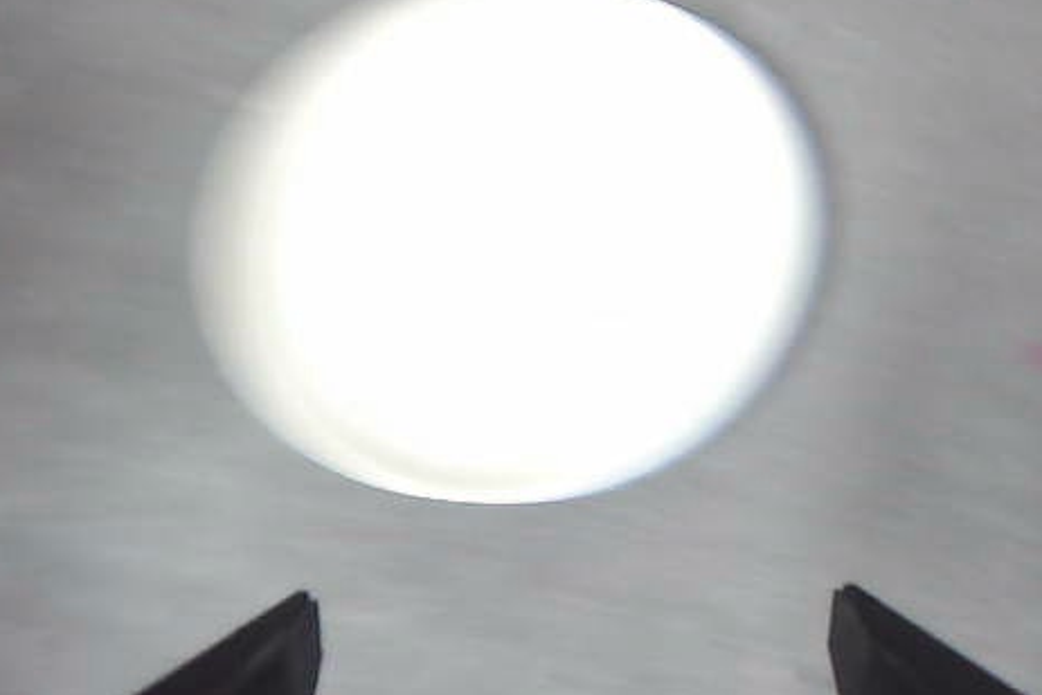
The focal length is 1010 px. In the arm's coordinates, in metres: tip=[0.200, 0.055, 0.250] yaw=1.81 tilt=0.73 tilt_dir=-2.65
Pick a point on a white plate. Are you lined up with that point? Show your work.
White plate: pixel (514, 237)
Where the gripper would land if lowered straight down: (715, 688)
Offset right in the image ≈ -0.069 m
Offset up in the image ≈ 0.163 m
Image right, in the arm's axes = (cos(yaw), sin(yaw)) = (cos(1.81), sin(1.81)) = (-0.237, 0.972)
Image up, in the arm's axes = (-sin(yaw), cos(yaw)) = (-0.972, -0.237)
Move = offset right · image right + offset up · image up = -0.069 · (-0.237, 0.972) + 0.163 · (-0.972, -0.237) = (-0.142, -0.106) m
Target = tip + move = (0.200, 0.055) + (-0.142, -0.106) = (0.058, -0.051) m
Distance to move = √((-0.142)² + (-0.106)²) = 0.177 m
Lined up (within 0.02 m)? 0.177 ≥ 0.02, so no
